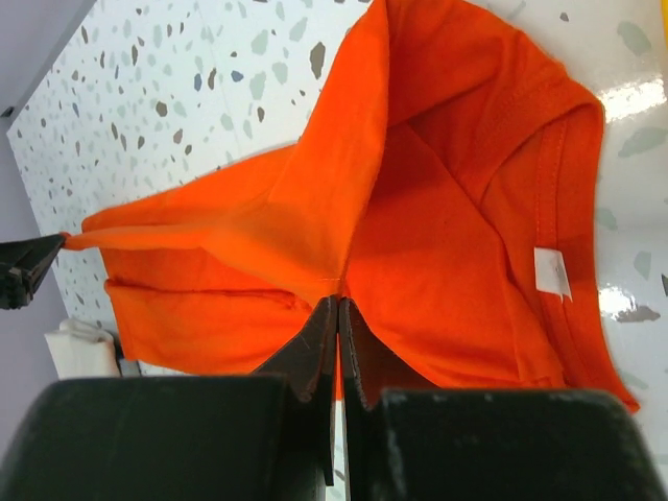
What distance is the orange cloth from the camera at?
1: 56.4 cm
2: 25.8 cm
2: 25.8 cm

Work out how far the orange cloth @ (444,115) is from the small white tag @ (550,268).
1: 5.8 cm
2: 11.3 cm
2: 11.3 cm

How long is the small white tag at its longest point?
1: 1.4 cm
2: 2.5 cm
2: 2.5 cm

